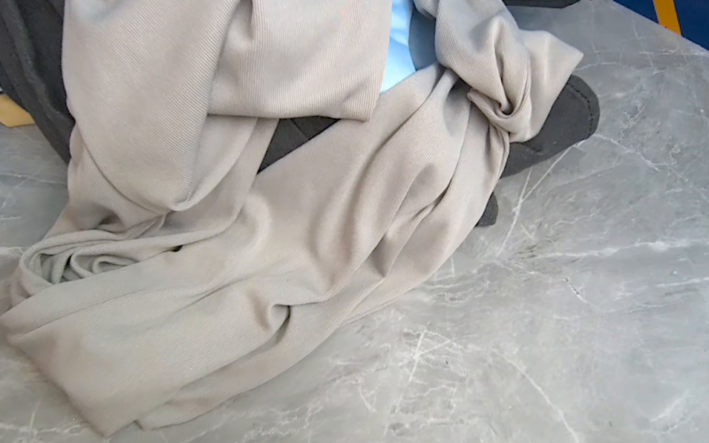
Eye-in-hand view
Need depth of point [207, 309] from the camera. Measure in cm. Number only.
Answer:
26.7
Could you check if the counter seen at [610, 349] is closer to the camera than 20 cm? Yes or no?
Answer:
No.
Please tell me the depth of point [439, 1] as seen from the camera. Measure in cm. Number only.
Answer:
29.8
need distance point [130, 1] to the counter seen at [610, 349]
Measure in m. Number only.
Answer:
0.316
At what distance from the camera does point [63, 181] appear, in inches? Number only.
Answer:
13.4
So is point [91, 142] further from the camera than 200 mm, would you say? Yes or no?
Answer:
Yes.
